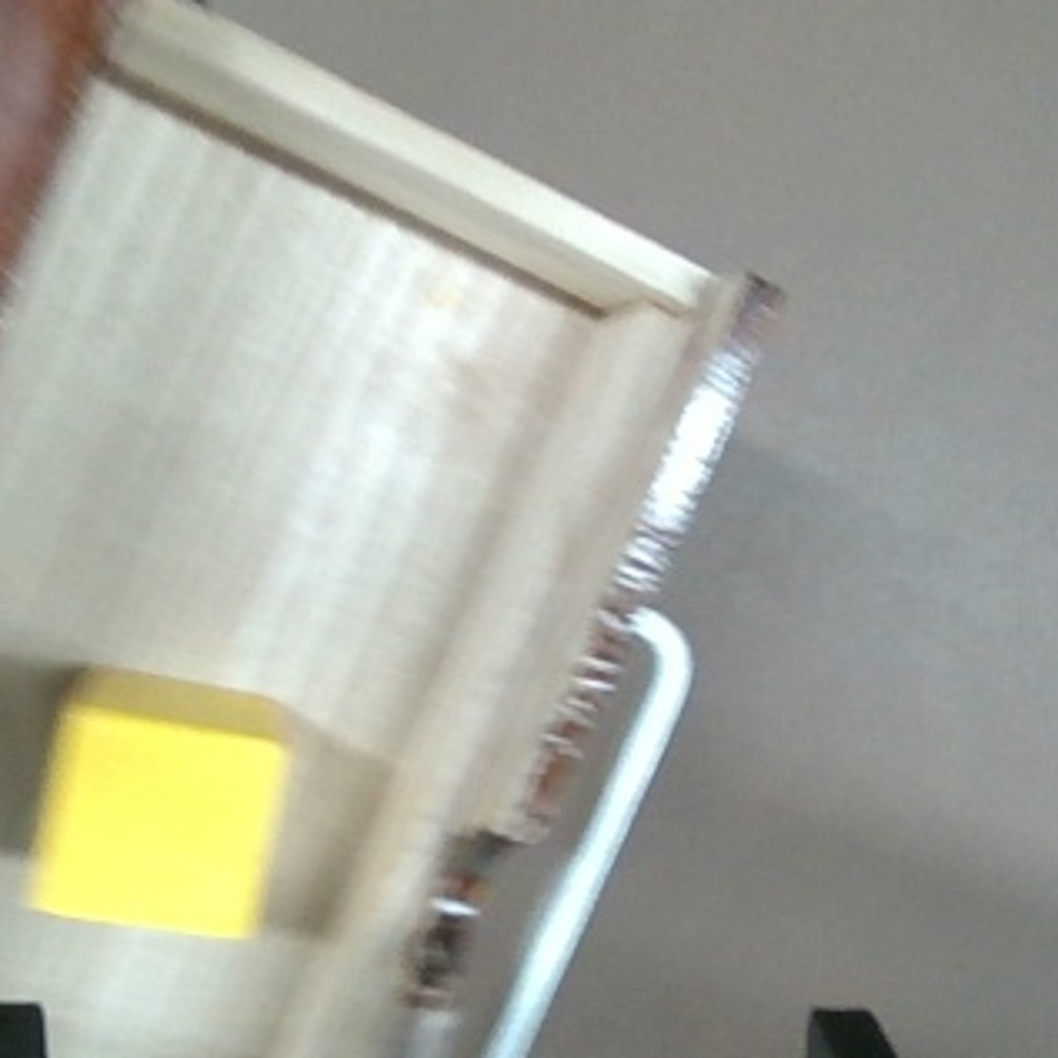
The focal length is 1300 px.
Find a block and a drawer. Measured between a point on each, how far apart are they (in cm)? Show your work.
Block: pixel (168, 775), depth ~ 30.1 cm
Drawer: pixel (338, 425), depth ~ 34.8 cm
Gap across the image ~ 9.4 cm
Depth gap = 34.8 - 30.1 = 4.7 cm
Total distance = sqrt(gap across the image**2 + depth gap**2) = sqrt(9.4**2 + 4.7**2) = 10.5 cm
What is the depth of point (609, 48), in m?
0.465
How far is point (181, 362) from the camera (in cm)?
33.8
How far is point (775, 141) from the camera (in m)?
0.480
